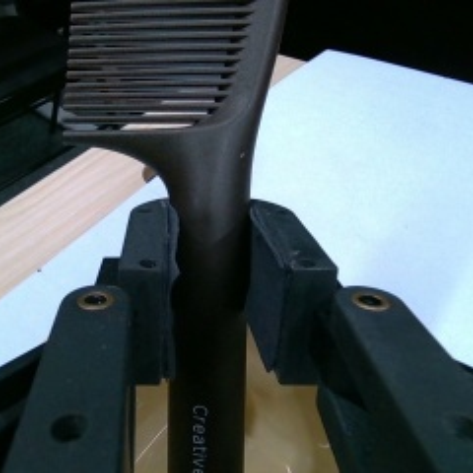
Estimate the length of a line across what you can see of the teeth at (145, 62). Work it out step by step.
Real span ≈ 3.9 cm
Opposite edges: (69, 62), (237, 62)
Apparent span = 237 − 69 = 168 px
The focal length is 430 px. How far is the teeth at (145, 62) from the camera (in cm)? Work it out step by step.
Depth = focal length × real span / apparent span = 430 × 3.9 / 168 = 10.0 cm
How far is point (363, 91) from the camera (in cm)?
40.8
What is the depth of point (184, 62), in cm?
9.8
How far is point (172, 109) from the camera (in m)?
0.10
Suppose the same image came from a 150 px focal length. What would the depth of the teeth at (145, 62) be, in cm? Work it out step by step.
Depth = focal length × real span / apparent span = 150 × 3.9 / 168 = 3.5 cm
